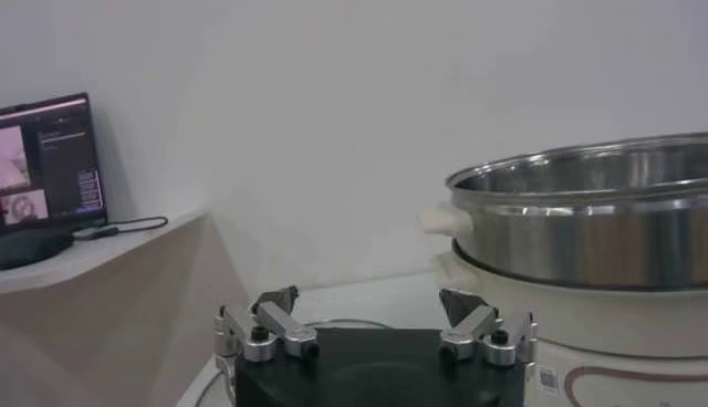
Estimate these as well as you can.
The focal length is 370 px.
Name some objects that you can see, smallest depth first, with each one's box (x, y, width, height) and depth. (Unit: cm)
stainless steel steamer pot: [447, 133, 261, 158], 24.7 cm
white electric cooker: [421, 134, 287, 273], 25.6 cm
black cable: [74, 216, 95, 25], 58.1 cm
black laptop: [0, 93, 106, 170], 71.8 cm

